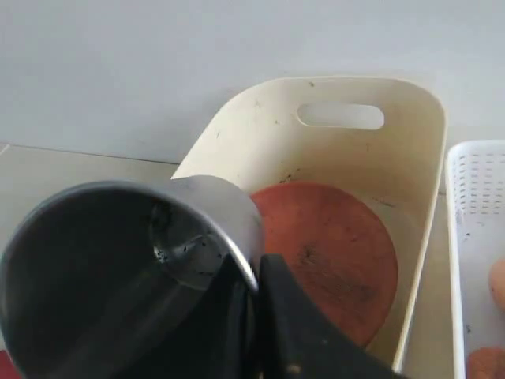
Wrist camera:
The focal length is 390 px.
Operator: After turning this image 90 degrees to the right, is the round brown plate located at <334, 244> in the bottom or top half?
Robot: Bottom.
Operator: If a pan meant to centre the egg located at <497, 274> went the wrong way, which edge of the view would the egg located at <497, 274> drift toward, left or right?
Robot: Right.
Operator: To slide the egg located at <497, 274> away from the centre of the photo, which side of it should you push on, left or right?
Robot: Left.
